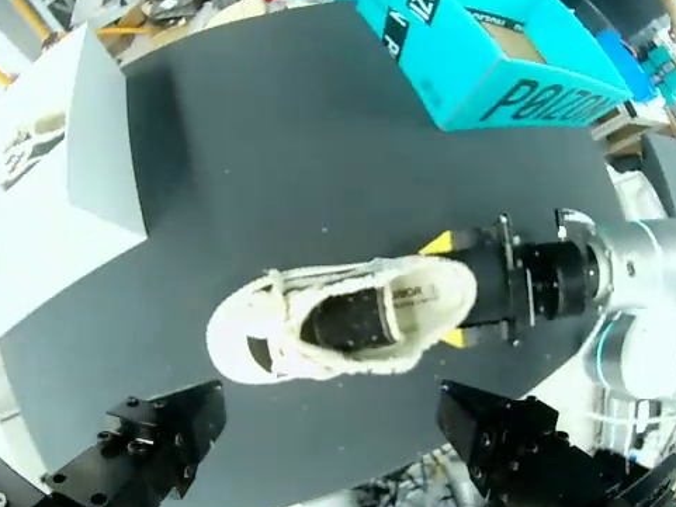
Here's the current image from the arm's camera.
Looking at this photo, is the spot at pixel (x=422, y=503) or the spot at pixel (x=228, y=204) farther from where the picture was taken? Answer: The spot at pixel (x=422, y=503)
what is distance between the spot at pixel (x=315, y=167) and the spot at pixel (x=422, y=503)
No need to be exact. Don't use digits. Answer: One hundred ten centimetres
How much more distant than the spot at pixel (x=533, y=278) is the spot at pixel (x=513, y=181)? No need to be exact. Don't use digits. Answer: Twelve centimetres
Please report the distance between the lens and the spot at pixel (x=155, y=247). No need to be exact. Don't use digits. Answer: Twenty-nine centimetres
